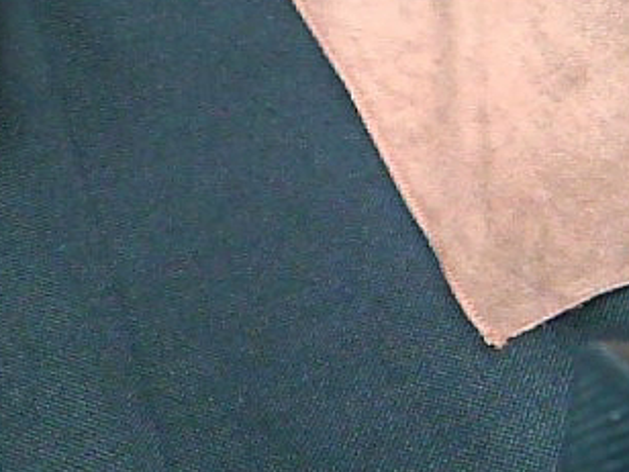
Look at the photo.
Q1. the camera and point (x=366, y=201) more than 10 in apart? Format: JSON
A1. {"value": true}

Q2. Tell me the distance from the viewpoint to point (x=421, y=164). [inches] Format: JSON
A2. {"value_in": 17.8}

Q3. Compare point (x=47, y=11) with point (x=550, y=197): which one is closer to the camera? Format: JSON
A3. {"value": "point (x=550, y=197)"}

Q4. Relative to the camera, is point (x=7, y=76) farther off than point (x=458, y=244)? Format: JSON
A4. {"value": true}

